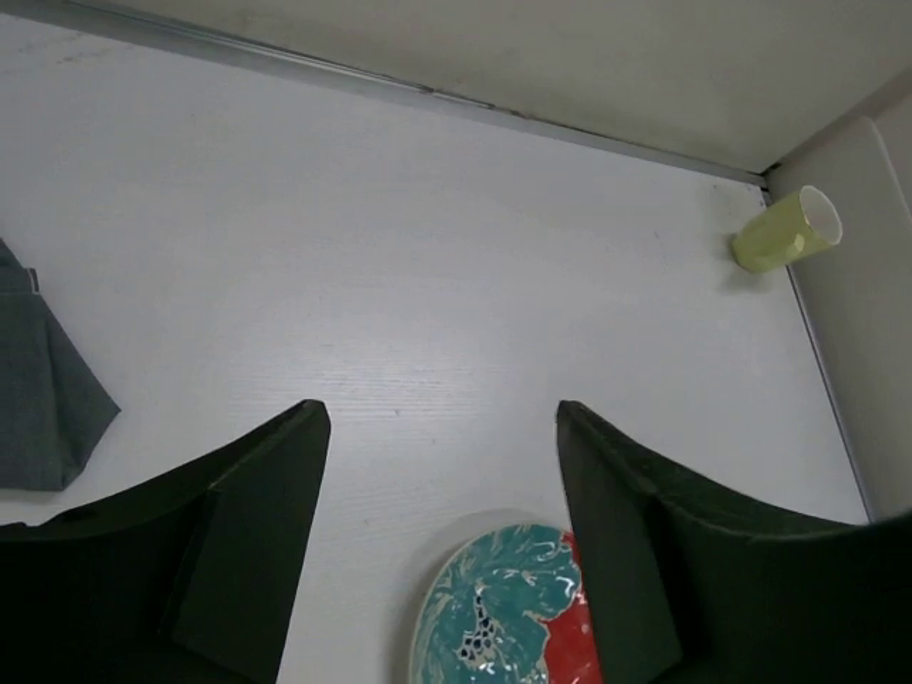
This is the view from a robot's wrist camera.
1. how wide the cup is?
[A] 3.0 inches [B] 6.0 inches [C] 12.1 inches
[A]
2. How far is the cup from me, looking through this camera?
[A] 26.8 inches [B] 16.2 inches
[A]
